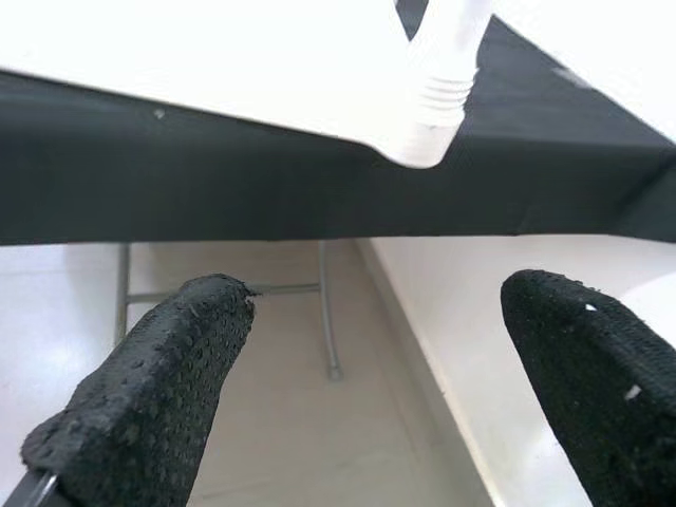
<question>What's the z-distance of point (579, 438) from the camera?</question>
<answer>73 mm</answer>
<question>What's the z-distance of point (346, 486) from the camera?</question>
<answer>793 mm</answer>
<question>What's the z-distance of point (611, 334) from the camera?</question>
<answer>68 mm</answer>
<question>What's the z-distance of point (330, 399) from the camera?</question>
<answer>869 mm</answer>
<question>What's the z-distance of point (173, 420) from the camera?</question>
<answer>66 mm</answer>
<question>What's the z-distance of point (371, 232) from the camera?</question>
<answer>292 mm</answer>
